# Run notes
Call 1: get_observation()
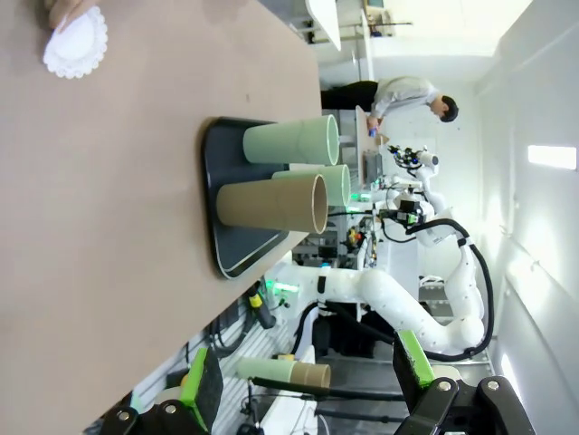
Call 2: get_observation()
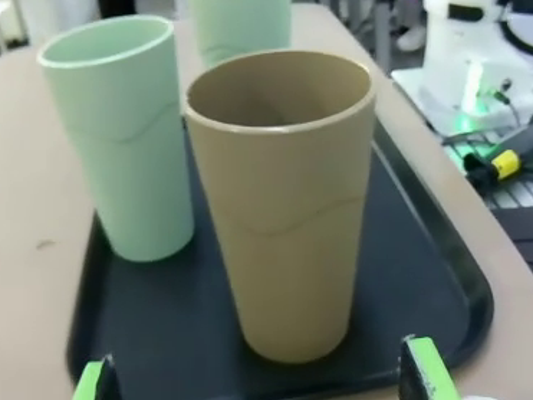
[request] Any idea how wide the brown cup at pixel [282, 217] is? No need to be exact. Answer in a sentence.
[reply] The brown cup at pixel [282, 217] is roughly 7 cm across.
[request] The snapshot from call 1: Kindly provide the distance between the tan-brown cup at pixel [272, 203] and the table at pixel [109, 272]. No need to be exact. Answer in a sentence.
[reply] Between the tan-brown cup at pixel [272, 203] and the table at pixel [109, 272], the distance is 24 cm.
